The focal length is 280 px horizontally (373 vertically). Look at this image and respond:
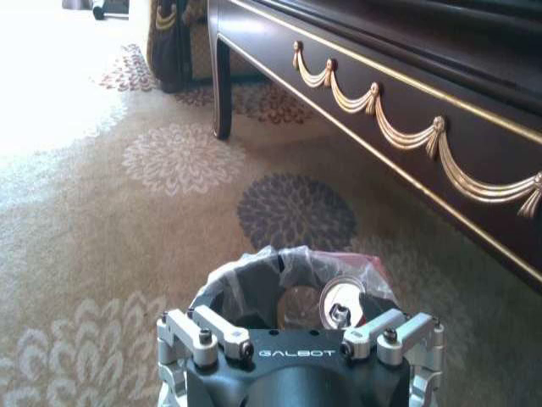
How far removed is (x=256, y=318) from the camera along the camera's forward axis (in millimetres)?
329
